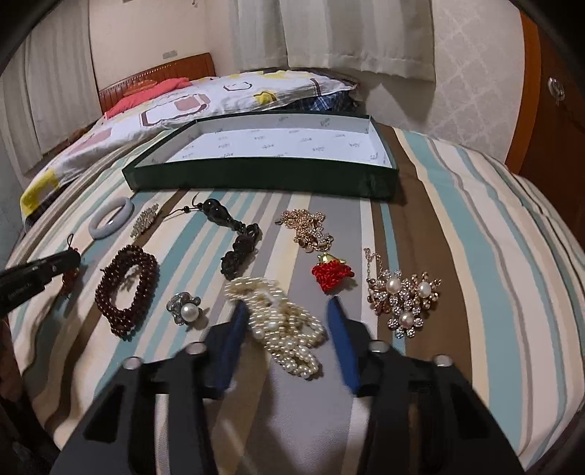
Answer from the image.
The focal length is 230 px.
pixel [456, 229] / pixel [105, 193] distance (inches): 18.3
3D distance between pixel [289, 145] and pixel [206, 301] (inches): 9.7
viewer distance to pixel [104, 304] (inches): 4.7
